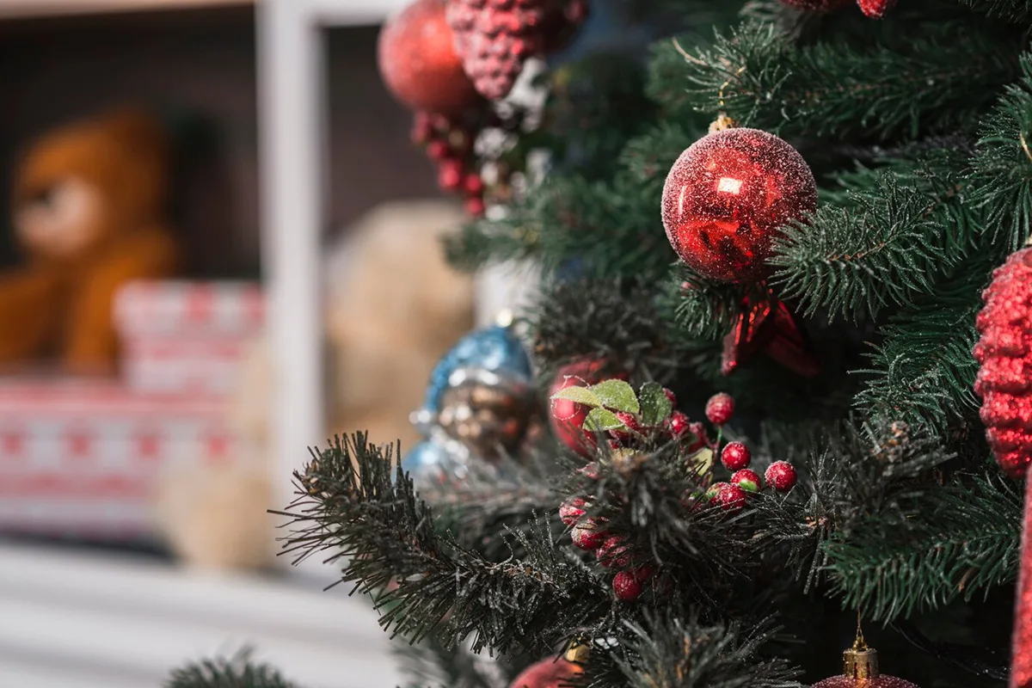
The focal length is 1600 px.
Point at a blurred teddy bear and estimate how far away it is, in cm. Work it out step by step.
Pixel: (363, 377)
Opposite edges: (187, 559), (463, 216)
Size in the image = √((463 - 187)² + (559 - 216)²) = 440 px
Real size ≈ 37.9 cm
Depth = focal length · real size / size in the image = 1600 · 37.9 / 440 = 137.8 cm
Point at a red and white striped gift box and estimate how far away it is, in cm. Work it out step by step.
Pixel: (190, 309)
Opposite edges: (114, 310), (264, 308)
Size in the image = √((264 - 114)² + (310 - 308)²) = 150 px
Real size ≈ 14.0 cm
Depth = focal length · real size / size in the image = 1600 · 14.0 / 150 = 149.3 cm
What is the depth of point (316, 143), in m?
1.306
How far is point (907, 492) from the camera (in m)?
0.559
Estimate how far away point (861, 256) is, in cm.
57.5
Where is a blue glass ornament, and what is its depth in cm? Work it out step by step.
Pixel: (479, 356)
Opposite edges: (426, 387), (521, 341)
Size in the image = √((521 - 426)² + (387 - 341)²) = 106 px
Real size ≈ 5.2 cm
Depth = focal length · real size / size in the image = 1600 · 5.2 / 106 = 78.5 cm
